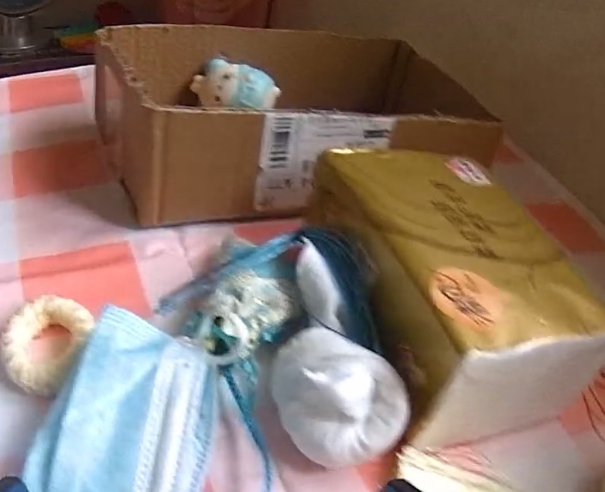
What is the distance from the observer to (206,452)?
0.190 m

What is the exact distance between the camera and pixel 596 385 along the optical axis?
275 mm

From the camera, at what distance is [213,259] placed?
285 millimetres

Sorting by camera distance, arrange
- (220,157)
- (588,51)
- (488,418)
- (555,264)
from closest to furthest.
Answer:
(488,418) < (555,264) < (220,157) < (588,51)

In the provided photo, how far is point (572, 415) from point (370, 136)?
176 millimetres

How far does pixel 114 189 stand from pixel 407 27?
17.55 inches

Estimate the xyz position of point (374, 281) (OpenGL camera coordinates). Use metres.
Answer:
(0.029, -0.014, -0.235)

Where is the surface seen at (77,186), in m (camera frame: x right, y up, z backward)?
(-0.129, 0.038, -0.318)

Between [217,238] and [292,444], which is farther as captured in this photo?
[217,238]

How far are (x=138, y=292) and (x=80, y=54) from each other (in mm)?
870

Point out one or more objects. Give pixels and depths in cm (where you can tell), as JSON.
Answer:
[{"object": "small blue plush toy", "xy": [237, 88], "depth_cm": 36.1}, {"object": "folded blue face mask", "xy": [125, 440], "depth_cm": 16.5}, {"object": "cream ring", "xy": [49, 341]}, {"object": "open cardboard box", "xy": [214, 154], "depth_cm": 27.6}]

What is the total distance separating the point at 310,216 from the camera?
289mm

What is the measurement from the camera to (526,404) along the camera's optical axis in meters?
0.223

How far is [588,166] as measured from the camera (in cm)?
44.2

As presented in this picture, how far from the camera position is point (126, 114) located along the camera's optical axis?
0.283 m

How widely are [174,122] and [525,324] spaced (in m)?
0.171

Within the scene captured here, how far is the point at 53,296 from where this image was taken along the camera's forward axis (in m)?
0.231

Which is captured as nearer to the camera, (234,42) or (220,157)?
(220,157)
